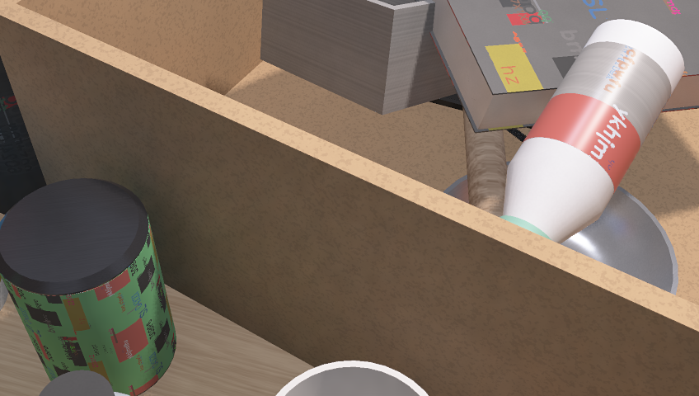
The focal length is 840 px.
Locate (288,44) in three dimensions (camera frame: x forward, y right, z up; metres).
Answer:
(0.531, -0.039, 0.096)

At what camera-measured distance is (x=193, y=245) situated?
1.533 feet

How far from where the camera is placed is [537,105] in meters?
0.446

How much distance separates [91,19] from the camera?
0.480m

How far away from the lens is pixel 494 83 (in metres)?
0.429

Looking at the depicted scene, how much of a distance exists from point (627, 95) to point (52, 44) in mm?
277

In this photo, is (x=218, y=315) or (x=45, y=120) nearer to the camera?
(x=45, y=120)

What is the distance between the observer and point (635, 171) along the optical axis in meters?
0.590

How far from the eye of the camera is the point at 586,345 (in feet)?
1.111

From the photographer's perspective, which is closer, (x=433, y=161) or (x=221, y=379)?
(x=221, y=379)

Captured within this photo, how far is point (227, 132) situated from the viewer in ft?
1.246

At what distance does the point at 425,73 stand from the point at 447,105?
13.3cm

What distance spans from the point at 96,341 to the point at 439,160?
0.910 ft

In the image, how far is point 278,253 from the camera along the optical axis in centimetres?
42.3

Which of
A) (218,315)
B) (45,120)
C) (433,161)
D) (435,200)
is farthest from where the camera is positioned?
(433,161)

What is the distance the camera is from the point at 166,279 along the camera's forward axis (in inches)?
20.25

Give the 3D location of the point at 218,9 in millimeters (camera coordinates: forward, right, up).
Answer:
(586, -91, 131)

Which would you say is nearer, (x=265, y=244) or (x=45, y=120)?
(x=265, y=244)

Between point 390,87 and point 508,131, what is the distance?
152 millimetres

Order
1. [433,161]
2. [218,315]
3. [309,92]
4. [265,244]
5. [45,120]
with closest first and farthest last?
[265,244]
[45,120]
[218,315]
[433,161]
[309,92]

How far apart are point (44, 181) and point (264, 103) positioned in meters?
0.172

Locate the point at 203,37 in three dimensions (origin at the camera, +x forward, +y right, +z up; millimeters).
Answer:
(583, -101, 111)

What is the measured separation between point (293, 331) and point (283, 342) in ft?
0.064
